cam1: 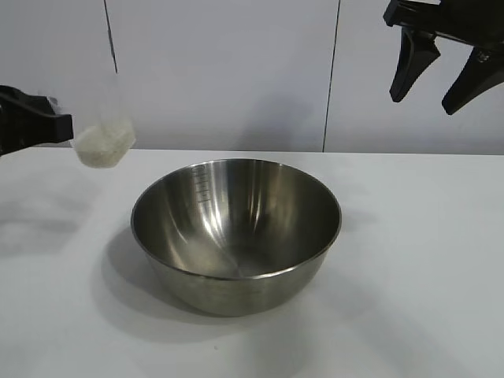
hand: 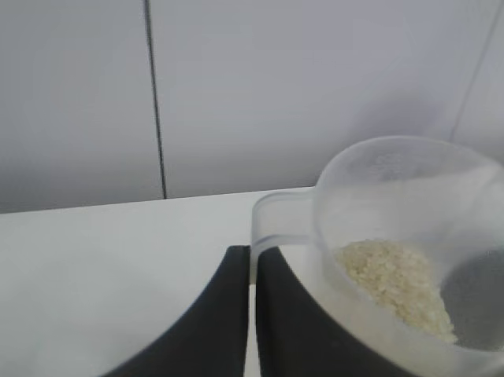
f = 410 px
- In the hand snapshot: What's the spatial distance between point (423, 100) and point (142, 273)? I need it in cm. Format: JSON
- {"value_cm": 38.6}
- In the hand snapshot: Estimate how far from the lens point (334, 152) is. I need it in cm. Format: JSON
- {"value_cm": 53.6}
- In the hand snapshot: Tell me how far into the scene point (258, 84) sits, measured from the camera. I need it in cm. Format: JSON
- {"value_cm": 46.9}
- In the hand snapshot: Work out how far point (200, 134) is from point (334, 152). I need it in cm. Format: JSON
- {"value_cm": 17.6}
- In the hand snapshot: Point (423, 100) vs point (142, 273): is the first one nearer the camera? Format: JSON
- {"value": false}
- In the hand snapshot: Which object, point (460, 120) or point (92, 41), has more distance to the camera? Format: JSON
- {"value": "point (460, 120)"}
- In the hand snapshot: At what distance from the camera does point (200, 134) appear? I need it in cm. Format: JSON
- {"value_cm": 49.3}
